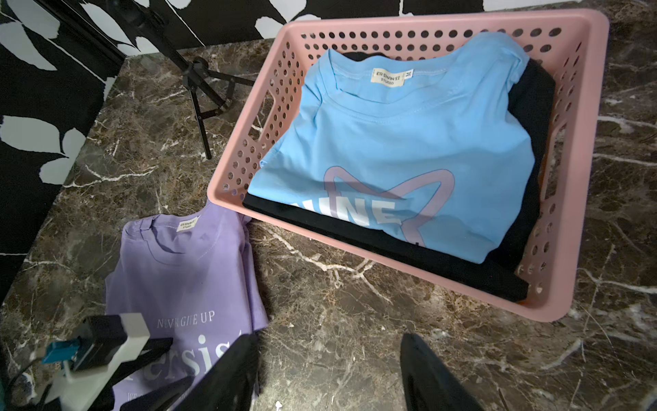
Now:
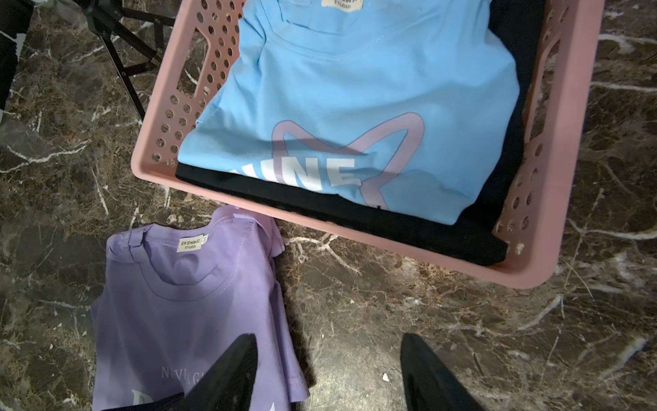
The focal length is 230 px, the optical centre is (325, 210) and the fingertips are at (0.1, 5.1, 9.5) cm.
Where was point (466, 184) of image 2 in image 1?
[491, 230]
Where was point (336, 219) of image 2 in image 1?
[379, 250]
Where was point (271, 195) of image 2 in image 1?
[324, 226]
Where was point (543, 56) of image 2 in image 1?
[554, 133]
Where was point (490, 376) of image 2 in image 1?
out of view
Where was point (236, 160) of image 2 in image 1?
[298, 196]
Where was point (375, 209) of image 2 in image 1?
[414, 245]
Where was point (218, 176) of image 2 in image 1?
[280, 207]
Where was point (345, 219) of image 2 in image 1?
[387, 251]
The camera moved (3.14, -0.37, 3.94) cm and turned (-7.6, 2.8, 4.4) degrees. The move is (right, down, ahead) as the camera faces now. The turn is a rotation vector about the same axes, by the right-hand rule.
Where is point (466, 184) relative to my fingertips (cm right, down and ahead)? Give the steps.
Match in image 1: (491, 230)
Lens distortion: small
Corrected for the turn = (491, 230) rotated by (7.6, -2.8, -4.4) degrees = (474, 187)
Parallax in x = 474 - 466 = 8 px, too small to triangulate
Depth: about 16.5 cm
Right of the camera = (x - centre x) * depth / focal length = (466 - 325) * 16.5 / 230 = 10.1 cm
Down from the camera = (y - centre y) * depth / focal length = (184 - 210) * 16.5 / 230 = -1.9 cm
Offset = (right, down, depth) - fingertips = (10.1, -1.9, 16.5) - (0.1, 5.1, 9.5) = (10.0, -7.0, 7.0) cm
Would the fingertips close on that exact spot? no
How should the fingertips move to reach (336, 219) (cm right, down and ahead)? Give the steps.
Match in image 1: (379, 250)
Lens distortion: small
Corrected for the turn = (379, 250) rotated by (7.6, -2.8, -4.4) degrees = (368, 215)
Parallax in x = 368 - 336 = 32 px
Pixels from centre = 368 - 325 = 43 px
Depth = (focal length * move right - pixels from centre * move ahead) / parallax = (230 * 3.14 - 43 * 3.94) / 32 = (722.2 - 169.42) / 32 = 552.78 / 32 = 17.3 cm
Right of the camera = (x - centre x) * depth / focal length = (336 - 325) * 17.3 / 230 = 0.8 cm
Down from the camera = (y - centre y) * depth / focal length = (219 - 210) * 17.3 / 230 = 0.7 cm
Offset = (right, down, depth) - fingertips = (0.8, 0.7, 17.3) - (0.1, 5.1, 9.5) = (0.7, -4.4, 7.8) cm
Would the fingertips close on that exact spot? no
